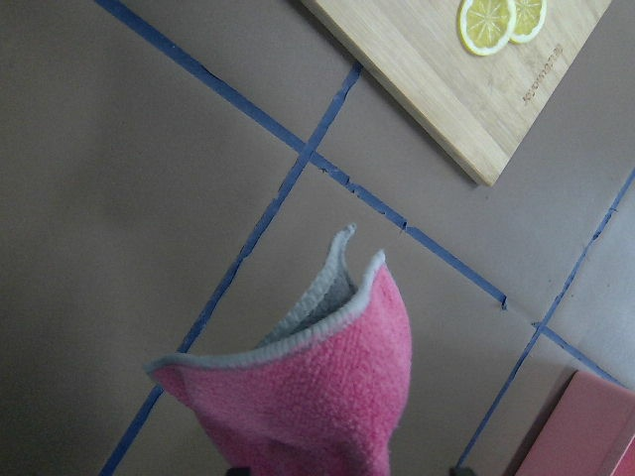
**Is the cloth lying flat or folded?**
Folded over

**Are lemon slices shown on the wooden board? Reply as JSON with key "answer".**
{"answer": "yes"}

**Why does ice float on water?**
Ice floats because it is less dense than liquid water.

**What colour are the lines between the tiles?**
Blue

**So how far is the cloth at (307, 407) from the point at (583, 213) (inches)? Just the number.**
20.6

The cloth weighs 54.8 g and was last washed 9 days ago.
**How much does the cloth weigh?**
The cloth weighs 54.8 g.

